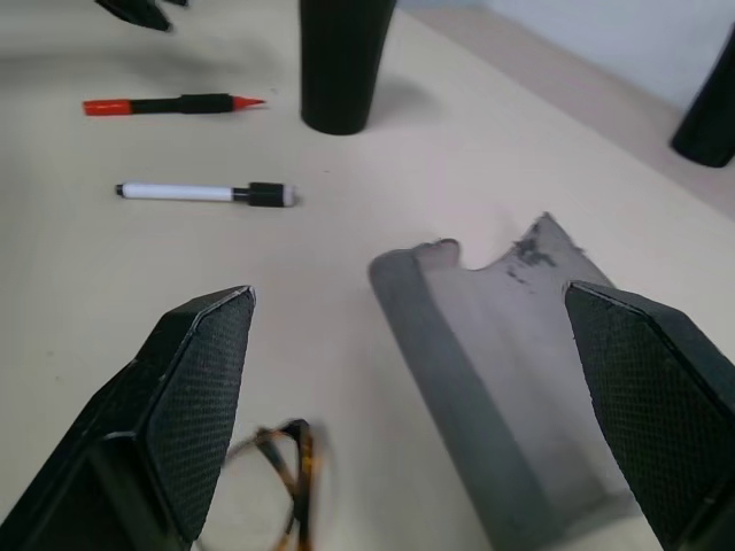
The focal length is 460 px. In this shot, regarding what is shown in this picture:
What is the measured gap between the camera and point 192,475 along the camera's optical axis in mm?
69

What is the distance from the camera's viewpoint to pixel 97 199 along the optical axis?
0.908 ft

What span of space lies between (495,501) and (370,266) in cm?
12.8

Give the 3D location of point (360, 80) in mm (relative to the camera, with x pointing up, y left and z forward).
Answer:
(152, 2, 355)

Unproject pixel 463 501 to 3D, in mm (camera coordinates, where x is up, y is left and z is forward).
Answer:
(-89, -40, 177)

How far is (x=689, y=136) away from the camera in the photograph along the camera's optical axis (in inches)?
17.75

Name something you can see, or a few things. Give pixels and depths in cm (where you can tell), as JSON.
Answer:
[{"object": "case", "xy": [505, 380], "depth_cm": 22.2}, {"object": "glasses", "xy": [278, 488]}]

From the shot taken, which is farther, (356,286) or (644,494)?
(356,286)

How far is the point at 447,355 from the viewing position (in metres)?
0.197

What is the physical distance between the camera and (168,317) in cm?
7.5

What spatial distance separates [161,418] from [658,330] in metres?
0.075

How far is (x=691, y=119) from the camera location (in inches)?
17.52

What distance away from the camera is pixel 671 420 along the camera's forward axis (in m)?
0.066

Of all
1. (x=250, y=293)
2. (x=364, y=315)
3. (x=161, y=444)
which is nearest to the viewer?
(x=161, y=444)

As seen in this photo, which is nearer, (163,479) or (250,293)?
(163,479)

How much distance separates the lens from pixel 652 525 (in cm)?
7.1

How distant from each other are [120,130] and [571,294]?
349mm

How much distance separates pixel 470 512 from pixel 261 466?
83mm
